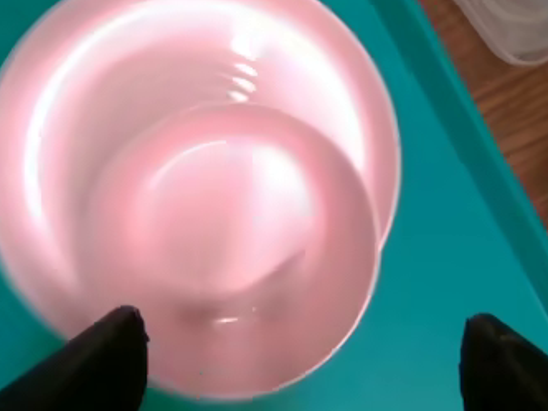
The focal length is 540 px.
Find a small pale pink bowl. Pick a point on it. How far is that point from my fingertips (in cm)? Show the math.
Where the fingertips would meet: pixel (302, 335), depth ≈ 9.5 cm
Small pale pink bowl: pixel (231, 235), depth ≈ 25.9 cm
Forward = object depth - fingertip depth = 25.9 - 9.5 = 16.4 cm
Right of the fingertips ≈ -3.6 cm
Down from the fingertips ≈ 1.0 cm
Total distance = √(forward² + right² + down²) = √(16.4² + (-3.6)² + 1.0²) = 16.8 cm
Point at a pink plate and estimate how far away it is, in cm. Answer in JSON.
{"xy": [91, 78], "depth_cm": 24.4}
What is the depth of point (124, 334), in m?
0.085
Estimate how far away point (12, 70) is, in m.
0.228
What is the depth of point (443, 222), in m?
0.285
